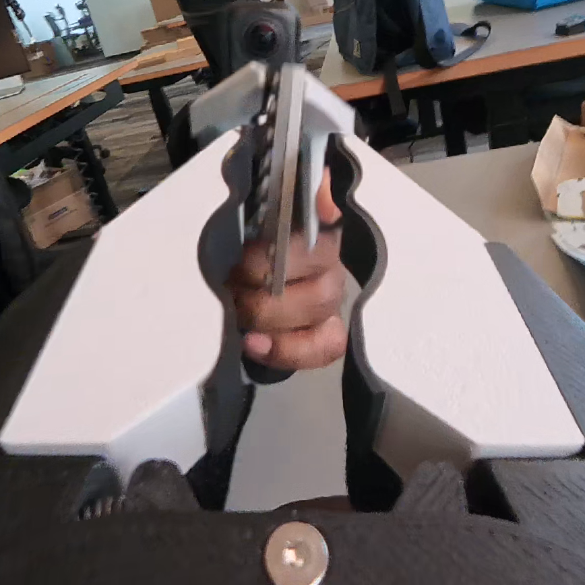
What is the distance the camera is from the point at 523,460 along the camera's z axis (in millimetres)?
68

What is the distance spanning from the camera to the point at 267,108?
6.10 inches

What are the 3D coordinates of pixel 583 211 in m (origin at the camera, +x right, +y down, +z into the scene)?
(0.233, -0.068, 0.425)

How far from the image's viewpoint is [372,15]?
3.042 ft

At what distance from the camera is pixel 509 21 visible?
1.17 m

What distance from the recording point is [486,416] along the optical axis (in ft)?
0.23

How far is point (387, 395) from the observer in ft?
0.24

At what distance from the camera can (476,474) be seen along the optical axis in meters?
0.07

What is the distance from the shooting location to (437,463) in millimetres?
67

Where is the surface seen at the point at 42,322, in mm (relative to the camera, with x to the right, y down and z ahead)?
(-36, 3, 81)

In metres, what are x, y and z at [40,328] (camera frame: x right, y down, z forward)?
(-0.036, 0.004, 0.080)

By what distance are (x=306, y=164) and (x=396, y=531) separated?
15.7 cm

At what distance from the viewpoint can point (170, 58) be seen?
8.799ft
